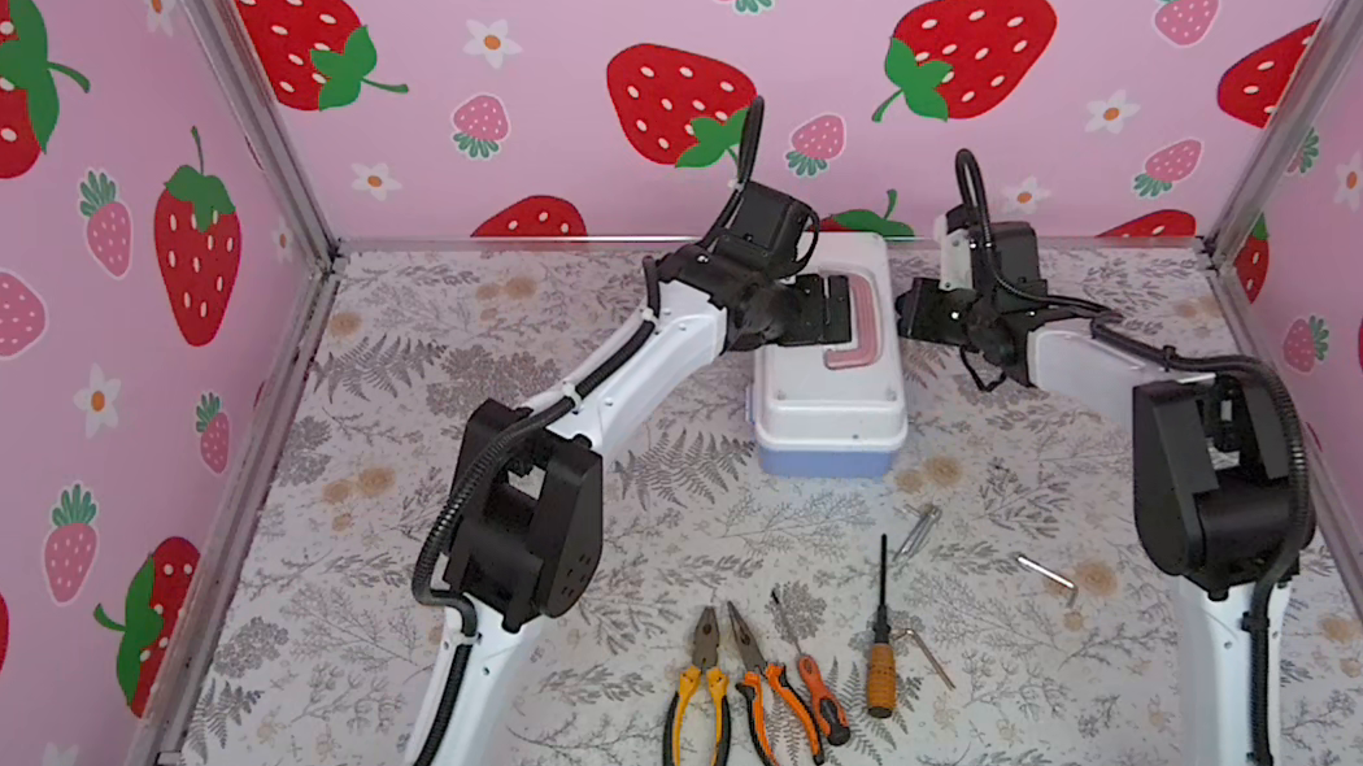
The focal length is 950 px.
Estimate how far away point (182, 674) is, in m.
0.927
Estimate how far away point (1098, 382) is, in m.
0.722
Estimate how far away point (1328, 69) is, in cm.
104.3
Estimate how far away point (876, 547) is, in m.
0.972
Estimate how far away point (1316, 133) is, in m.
1.103
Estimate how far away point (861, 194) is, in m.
1.212
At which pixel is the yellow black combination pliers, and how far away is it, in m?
(708, 631), 0.902 m
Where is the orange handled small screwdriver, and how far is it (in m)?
(830, 716), 0.840 m
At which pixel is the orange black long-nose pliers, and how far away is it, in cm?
(754, 684), 86.9 cm
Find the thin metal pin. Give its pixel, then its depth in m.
(911, 634), 0.908 m
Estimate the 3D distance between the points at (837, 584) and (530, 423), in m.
0.451
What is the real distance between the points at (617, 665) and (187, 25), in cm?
78.3
